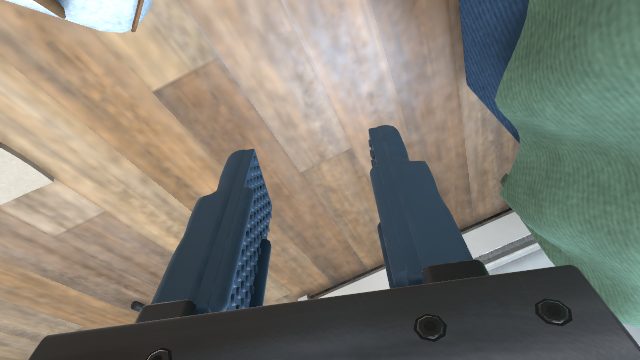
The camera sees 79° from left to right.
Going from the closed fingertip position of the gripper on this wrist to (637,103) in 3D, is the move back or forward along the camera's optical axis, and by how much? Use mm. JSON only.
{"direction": "forward", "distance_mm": 177}

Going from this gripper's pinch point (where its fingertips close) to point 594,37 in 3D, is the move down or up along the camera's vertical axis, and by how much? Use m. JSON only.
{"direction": "up", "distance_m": 0.116}

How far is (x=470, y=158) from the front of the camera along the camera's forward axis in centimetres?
121.0

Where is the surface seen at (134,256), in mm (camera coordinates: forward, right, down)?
(1119, -530, 218)

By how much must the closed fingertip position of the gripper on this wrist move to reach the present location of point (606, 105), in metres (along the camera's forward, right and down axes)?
(0.215, 0.270, -0.066)

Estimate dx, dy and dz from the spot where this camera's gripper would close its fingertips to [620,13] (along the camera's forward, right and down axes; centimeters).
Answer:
(14.8, 23.2, -12.4)

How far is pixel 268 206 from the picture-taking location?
15.2 centimetres

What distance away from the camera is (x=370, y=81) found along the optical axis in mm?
890

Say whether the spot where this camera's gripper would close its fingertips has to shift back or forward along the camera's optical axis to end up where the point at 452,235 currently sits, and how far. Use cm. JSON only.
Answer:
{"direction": "back", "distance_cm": 6.6}

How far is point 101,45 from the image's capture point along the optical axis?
2.223 ft

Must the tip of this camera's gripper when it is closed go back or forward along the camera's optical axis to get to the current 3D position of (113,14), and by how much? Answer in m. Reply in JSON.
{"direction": "forward", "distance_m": 0.276}

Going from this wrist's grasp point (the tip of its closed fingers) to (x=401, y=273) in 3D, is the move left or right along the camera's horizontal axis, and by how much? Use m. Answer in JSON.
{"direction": "right", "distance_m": 0.018}

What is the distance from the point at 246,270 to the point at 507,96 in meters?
0.524

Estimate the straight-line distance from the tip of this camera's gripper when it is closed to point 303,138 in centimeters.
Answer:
81.6

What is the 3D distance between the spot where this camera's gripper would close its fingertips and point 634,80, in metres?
0.307

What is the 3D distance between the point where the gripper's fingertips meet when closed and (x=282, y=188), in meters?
0.929

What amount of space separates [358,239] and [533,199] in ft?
2.614

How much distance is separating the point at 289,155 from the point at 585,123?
26.57 inches

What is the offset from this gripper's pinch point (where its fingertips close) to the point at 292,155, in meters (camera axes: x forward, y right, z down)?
(0.841, -0.069, -0.058)

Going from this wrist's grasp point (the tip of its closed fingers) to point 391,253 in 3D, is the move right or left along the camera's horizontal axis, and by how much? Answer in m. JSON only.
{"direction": "right", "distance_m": 0.017}
